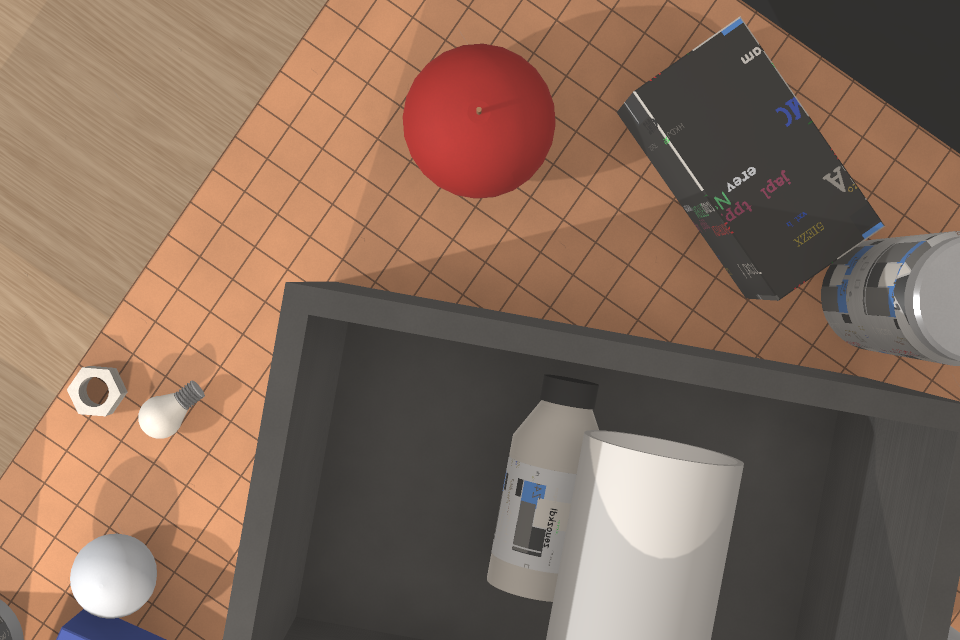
- need distance the bulb at (168, 411) to the box at (749, 165)
Answer in inches.
- The distance is about 13.1 in.
- Which is nearer in depth, the bulb at (168, 411) or point (922, 287)?
- I'd say point (922, 287).
- depth from camera for the box at (749, 165)
Answer in inches.
- About 23.6 in from the camera.
- So how far away from us is point (345, 394) in this picture (inches)?
- It's roughly 26.6 in from the lens.
